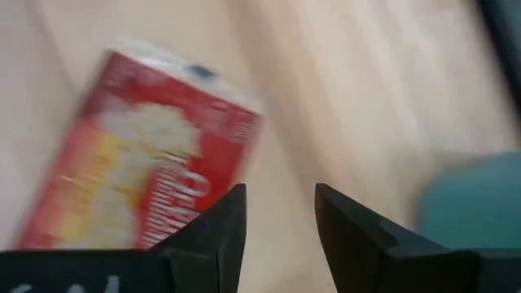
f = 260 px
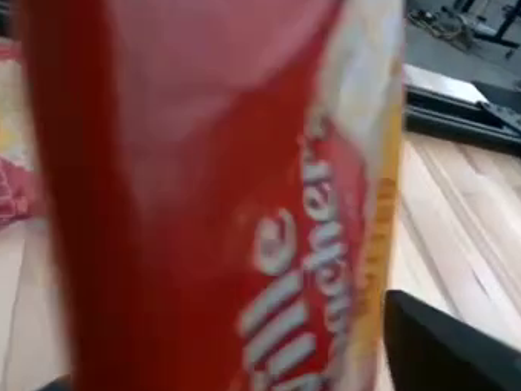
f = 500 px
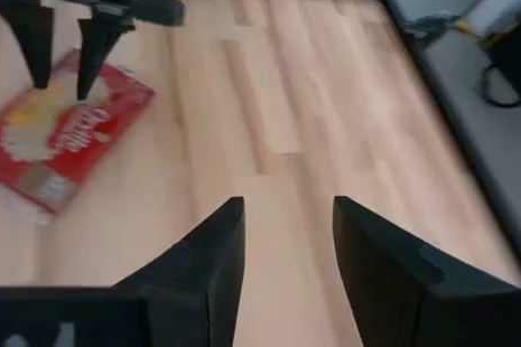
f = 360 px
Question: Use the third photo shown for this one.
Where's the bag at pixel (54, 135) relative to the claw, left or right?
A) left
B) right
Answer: A)

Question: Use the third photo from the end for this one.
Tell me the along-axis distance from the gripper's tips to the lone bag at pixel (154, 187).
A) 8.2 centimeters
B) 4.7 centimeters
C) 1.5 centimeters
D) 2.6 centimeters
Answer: B)

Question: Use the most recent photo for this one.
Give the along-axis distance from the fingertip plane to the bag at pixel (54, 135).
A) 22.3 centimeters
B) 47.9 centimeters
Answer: A)

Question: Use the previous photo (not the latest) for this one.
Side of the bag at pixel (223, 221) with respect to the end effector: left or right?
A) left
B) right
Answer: A)

